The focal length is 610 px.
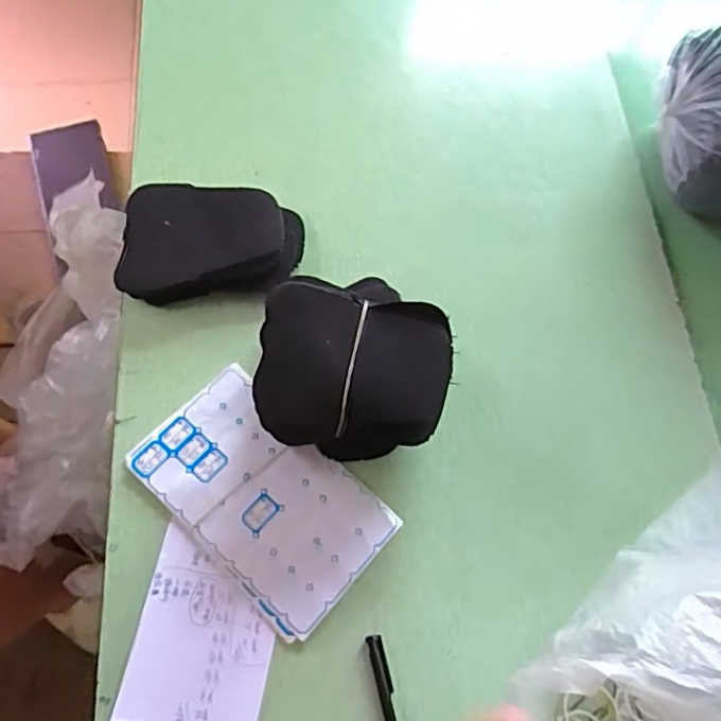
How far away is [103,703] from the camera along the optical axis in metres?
0.445

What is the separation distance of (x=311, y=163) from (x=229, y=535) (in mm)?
376

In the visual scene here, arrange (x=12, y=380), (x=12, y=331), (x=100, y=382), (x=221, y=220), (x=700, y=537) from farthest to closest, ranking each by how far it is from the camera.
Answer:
(x=12, y=331) → (x=12, y=380) → (x=100, y=382) → (x=221, y=220) → (x=700, y=537)

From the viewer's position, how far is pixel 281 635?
465 millimetres

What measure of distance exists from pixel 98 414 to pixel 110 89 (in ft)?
3.770

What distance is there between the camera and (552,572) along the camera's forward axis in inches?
19.48

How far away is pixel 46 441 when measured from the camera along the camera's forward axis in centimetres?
62.9

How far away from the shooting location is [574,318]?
0.583 metres

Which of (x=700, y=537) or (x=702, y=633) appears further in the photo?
(x=700, y=537)

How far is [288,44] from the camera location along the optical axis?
2.354 ft

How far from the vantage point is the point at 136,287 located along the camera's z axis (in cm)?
54.0

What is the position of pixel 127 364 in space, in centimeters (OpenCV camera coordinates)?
(-20.5, 0.3, 53.8)

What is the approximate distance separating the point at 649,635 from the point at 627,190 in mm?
444

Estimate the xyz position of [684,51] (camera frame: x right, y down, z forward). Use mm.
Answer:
(298, -284, 561)

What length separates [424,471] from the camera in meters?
0.519

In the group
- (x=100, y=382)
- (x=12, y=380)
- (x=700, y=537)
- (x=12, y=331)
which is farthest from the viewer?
(x=12, y=331)

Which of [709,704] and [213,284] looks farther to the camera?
[213,284]

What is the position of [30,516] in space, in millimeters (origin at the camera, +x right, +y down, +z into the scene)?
(-317, 150, 585)

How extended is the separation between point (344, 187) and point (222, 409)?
0.257m

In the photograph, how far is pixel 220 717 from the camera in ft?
1.453

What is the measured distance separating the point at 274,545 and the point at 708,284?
473 millimetres

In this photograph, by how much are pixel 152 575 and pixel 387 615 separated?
0.186 metres

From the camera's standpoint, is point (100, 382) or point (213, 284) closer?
point (213, 284)
